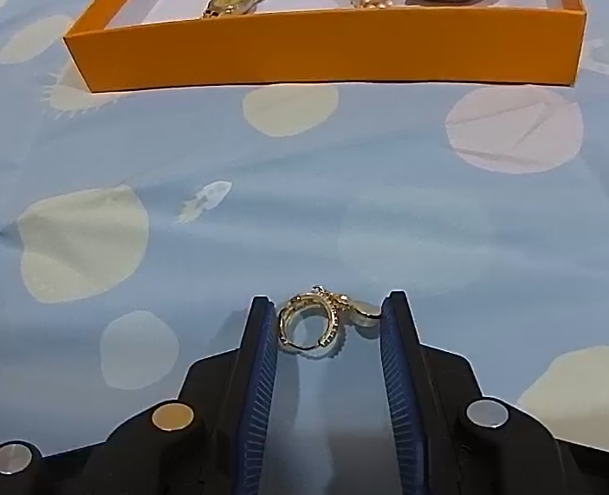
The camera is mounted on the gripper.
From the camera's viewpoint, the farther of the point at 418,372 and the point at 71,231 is the point at 71,231.
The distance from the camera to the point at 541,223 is 14.1 cm.
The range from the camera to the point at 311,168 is 17.1 cm.
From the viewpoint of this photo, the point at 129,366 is 14.1 cm away.
